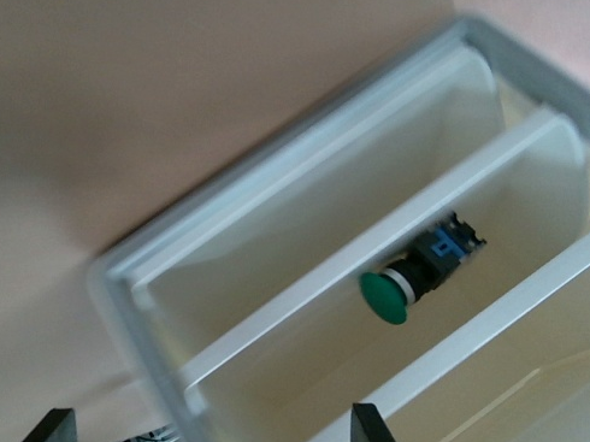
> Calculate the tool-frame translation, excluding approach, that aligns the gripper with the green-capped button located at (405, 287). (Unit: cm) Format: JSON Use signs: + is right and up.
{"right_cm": 10.9, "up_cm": 2.2}
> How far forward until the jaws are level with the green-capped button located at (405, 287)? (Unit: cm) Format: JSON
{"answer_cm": 12.8}
